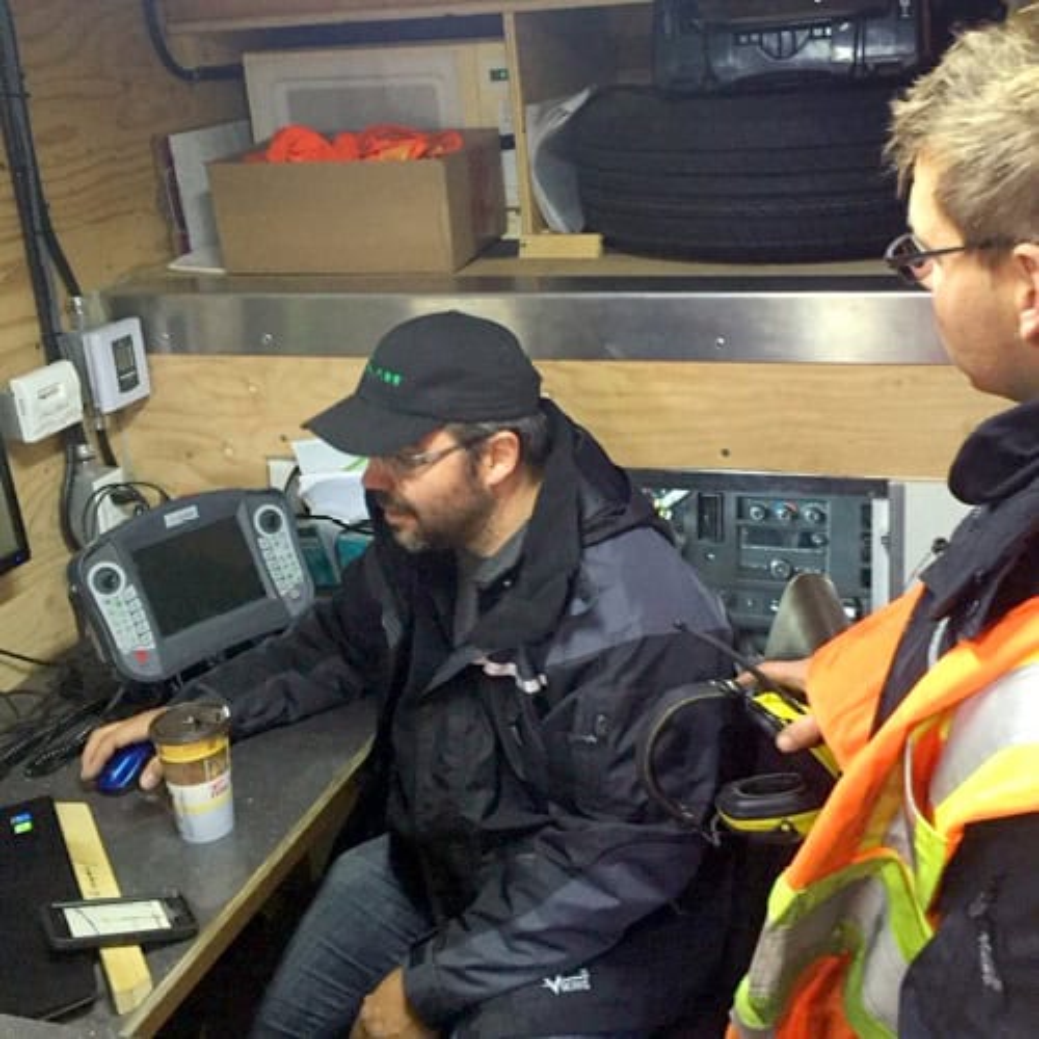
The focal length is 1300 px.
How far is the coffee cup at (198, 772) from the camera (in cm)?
133.8
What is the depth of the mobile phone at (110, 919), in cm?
120.7
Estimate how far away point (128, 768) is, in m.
1.475
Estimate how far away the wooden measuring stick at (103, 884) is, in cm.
129.3
